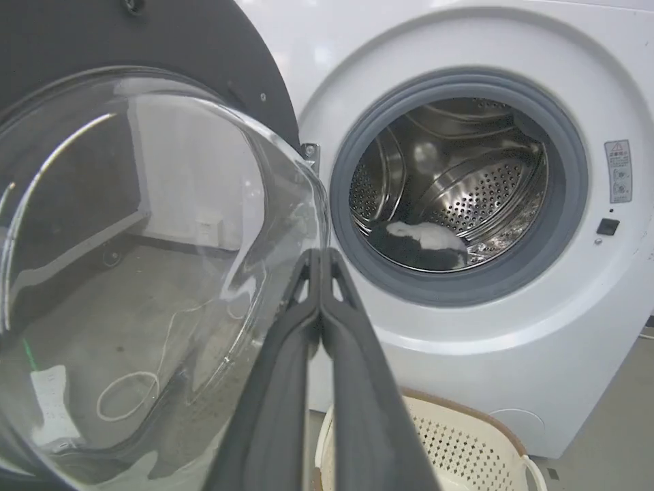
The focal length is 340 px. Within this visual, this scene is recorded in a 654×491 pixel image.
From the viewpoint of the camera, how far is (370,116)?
1.417ft

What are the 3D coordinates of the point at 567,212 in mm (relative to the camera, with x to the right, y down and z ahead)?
(316, -43, 433)

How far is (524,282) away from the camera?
491 millimetres

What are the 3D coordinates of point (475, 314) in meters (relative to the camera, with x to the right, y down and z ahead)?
(0.232, 0.109, 0.527)

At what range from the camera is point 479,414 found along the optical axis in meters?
0.55

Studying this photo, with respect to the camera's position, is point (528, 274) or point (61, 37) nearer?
point (61, 37)

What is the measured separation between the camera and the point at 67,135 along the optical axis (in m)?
0.19

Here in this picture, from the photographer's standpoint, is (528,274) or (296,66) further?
(528,274)

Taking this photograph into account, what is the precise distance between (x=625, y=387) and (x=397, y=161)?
79.3 centimetres

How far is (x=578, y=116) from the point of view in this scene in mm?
385

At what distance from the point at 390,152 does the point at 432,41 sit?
0.43 metres

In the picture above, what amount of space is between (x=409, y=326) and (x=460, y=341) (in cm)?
8.6

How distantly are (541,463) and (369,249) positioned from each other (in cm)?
54.4

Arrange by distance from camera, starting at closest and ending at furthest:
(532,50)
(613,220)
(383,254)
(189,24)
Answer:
(189,24) → (532,50) → (613,220) → (383,254)

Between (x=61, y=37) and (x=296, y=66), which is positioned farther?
(x=296, y=66)

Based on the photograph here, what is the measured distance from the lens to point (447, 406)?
569 mm

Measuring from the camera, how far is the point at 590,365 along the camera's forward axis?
1.663 feet

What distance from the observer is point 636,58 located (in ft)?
1.10

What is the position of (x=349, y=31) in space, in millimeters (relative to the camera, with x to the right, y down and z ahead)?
(26, -250, 380)

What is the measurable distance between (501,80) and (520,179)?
43.4 centimetres

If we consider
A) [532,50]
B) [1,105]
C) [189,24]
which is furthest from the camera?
[532,50]

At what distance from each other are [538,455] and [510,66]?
26.16 inches

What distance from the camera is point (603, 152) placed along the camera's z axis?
1.302 feet
